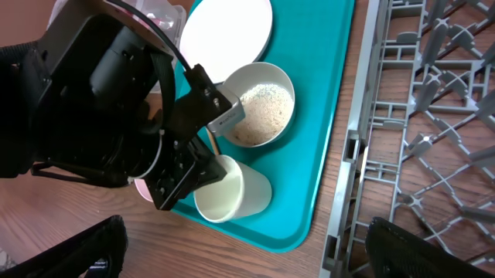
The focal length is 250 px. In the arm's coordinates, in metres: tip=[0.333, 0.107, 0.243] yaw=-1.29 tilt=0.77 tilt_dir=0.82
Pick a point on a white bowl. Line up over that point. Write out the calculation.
White bowl: at (259, 104)
Going straight down, the gripper lands at: (334, 203)
Gap right in the picture ≈ -0.096 m
Gap up in the picture ≈ 0.141 m
Picture right, in the arm's axes = (cos(yaw), sin(yaw)) = (cos(-1.29), sin(-1.29)) = (0.277, -0.961)
Picture up, in the arm's axes = (-sin(yaw), cos(yaw)) = (0.961, 0.277)
Move = gap right × picture right + gap up × picture up = -0.096 × (0.277, -0.961) + 0.141 × (0.961, 0.277) = (0.109, 0.131) m
New position = tip + move = (0.333, 0.107) + (0.109, 0.131) = (0.442, 0.238) m
Distance to move = √(0.109² + 0.131²) = 0.170 m
Already lined up (within 0.02 m)? 0.170 ≥ 0.02, so no
